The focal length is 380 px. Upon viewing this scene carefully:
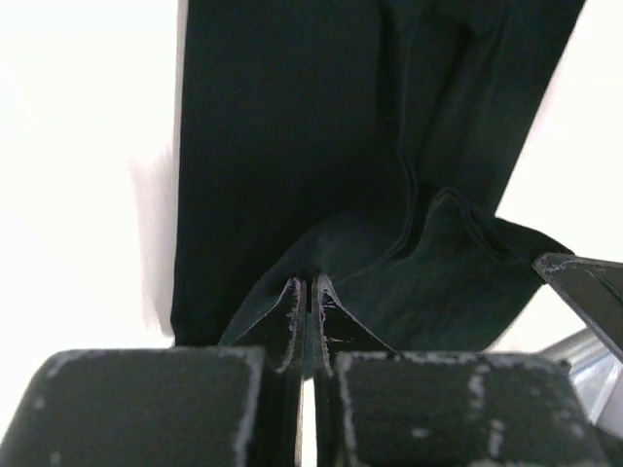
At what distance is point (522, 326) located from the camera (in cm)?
42.9

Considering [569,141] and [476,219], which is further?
[569,141]

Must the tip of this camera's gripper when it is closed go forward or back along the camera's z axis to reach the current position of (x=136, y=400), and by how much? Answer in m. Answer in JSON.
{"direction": "back", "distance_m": 0.117}

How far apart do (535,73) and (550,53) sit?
1.7cm

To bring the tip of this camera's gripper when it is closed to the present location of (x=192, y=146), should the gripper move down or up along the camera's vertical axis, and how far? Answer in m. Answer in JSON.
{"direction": "up", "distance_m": 0.062}

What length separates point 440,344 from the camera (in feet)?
1.030

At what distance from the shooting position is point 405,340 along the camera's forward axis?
0.303 meters

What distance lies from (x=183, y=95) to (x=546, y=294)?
1.411ft

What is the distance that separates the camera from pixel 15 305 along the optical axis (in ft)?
0.611

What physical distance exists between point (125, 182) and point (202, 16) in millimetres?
86

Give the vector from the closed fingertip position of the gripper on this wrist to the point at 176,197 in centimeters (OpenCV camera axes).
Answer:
(-6.9, -3.7, 5.1)

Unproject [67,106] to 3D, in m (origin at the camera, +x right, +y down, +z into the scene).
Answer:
(-0.105, -0.055, 0.164)

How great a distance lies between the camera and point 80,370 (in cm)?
3.4

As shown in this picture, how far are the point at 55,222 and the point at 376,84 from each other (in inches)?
7.30

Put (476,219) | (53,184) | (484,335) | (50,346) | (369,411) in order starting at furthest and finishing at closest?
1. (484,335)
2. (476,219)
3. (50,346)
4. (53,184)
5. (369,411)

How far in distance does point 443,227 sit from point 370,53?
0.124 m

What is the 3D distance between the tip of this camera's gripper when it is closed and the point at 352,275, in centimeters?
11.0

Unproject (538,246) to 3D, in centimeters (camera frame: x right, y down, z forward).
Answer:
(15.7, 0.9, 26.0)

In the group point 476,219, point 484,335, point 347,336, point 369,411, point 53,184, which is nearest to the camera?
point 369,411

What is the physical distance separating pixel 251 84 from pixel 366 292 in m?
0.159

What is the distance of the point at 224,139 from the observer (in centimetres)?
19.9

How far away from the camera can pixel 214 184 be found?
0.206 meters

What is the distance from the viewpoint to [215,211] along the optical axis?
21.2 cm

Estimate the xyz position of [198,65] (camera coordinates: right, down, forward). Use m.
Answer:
(-0.053, -0.079, 0.179)

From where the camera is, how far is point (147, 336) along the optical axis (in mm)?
225

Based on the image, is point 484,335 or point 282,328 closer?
point 282,328

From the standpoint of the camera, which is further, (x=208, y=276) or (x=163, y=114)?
(x=208, y=276)
